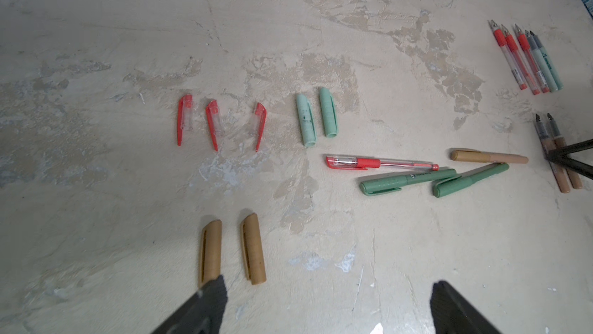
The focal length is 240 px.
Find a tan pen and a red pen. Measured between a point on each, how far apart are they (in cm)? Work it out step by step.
Tan pen: at (459, 155), depth ≈ 31.8 cm
Red pen: at (506, 33), depth ≈ 44.9 cm
Difference across the image ≈ 26.8 cm
Depth difference = 44.9 − 31.8 = 13.1 cm
Straight-line distance = √(difference across the image² + depth difference²) = √(26.8² + 13.1²) = 29.8 cm
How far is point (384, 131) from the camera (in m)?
0.310
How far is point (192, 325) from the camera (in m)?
0.079
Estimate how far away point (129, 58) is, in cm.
24.7
